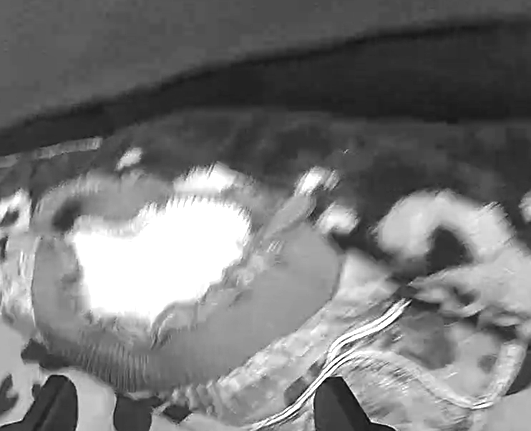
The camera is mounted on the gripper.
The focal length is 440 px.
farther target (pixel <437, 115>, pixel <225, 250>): pixel <437, 115>
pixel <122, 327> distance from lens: 167 mm
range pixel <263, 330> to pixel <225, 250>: 39 mm
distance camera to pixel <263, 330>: 148 mm
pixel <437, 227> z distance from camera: 175 mm
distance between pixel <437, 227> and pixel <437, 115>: 82 mm
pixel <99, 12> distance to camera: 284 mm
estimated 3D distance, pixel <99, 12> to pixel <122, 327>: 238 mm
